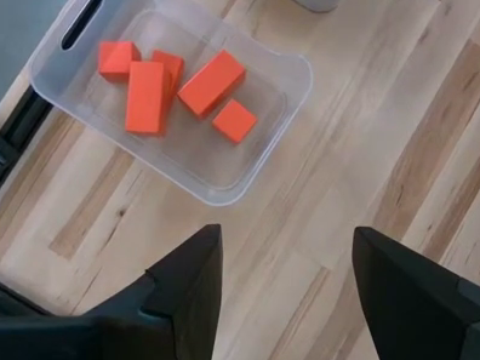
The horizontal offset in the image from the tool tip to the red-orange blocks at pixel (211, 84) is 6 centimeters left.
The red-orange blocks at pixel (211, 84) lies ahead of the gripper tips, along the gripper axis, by 27 centimeters.
